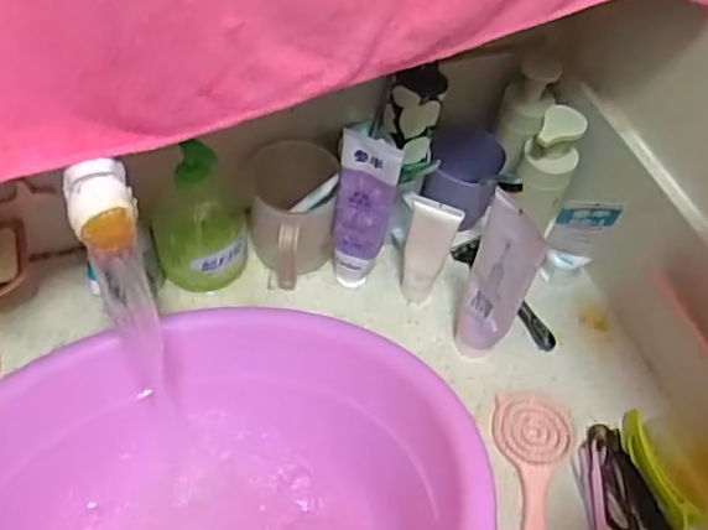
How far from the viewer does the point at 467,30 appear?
18.60 inches

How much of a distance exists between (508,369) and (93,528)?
1.296ft

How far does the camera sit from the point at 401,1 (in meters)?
0.432

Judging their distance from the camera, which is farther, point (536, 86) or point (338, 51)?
point (536, 86)

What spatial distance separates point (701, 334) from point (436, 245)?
0.234 meters

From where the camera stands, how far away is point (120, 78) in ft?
1.319

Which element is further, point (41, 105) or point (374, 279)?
point (374, 279)

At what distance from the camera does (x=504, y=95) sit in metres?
0.718

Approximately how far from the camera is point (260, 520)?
24.70 inches

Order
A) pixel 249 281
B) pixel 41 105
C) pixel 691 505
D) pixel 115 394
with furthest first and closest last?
pixel 249 281
pixel 115 394
pixel 691 505
pixel 41 105

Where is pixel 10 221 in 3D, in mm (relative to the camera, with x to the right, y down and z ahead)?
(-299, -38, 615)

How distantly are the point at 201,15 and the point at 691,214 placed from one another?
1.403ft

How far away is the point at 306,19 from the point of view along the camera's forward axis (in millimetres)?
419

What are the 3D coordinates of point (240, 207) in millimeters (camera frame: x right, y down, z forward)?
(-108, -55, 675)

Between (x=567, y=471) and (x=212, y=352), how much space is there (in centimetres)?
32.9

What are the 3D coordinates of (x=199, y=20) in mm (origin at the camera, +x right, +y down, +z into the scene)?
(-85, -135, 391)

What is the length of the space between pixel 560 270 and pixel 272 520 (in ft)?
1.194

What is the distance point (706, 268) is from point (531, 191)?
0.164 m

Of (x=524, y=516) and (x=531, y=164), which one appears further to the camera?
(x=531, y=164)

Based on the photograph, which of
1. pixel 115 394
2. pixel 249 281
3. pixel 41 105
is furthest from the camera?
pixel 249 281

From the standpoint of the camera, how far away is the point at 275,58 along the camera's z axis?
435 millimetres

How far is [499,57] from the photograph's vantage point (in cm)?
71.3

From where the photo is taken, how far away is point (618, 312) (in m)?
0.703
